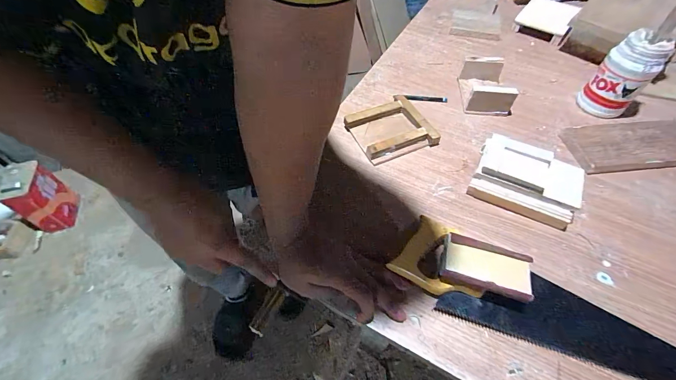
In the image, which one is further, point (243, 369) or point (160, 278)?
point (160, 278)

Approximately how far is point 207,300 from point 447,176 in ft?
3.138

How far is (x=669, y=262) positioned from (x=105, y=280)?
58.31 inches

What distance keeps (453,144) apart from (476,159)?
0.046m

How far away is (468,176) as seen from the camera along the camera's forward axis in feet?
1.652

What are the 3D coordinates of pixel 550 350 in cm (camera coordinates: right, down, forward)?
(24.2, 18.3, 36.1)

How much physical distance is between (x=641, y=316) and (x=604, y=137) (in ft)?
0.956

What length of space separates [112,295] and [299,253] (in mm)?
1075

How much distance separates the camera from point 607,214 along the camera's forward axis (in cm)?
47.5

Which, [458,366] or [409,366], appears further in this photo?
[409,366]

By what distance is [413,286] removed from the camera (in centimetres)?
40.1

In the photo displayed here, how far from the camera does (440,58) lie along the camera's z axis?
69.9 cm

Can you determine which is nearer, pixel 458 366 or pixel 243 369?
pixel 458 366

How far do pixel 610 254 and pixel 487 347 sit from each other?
23.1 cm

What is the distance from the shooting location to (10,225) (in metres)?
1.201

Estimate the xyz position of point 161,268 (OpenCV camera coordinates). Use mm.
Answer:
(-651, 289, 1170)

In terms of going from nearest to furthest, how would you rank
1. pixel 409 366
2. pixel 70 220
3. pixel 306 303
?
pixel 409 366
pixel 306 303
pixel 70 220

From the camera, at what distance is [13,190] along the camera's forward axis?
109.5 cm

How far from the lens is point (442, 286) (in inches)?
15.17

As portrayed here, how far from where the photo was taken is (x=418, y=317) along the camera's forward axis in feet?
1.256

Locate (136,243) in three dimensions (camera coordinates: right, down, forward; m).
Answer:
(-0.763, 0.204, 1.201)

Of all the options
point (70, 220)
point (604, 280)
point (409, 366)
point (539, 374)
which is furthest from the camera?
point (70, 220)

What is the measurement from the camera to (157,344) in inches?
40.70
